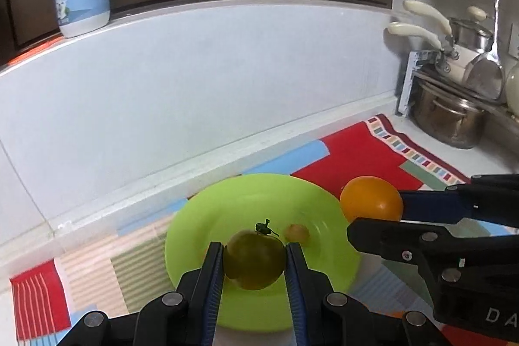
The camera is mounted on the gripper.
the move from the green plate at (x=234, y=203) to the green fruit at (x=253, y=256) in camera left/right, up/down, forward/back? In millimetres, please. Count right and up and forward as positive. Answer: (25, -2, -235)
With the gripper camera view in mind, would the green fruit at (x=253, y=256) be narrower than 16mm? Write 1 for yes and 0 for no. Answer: 0
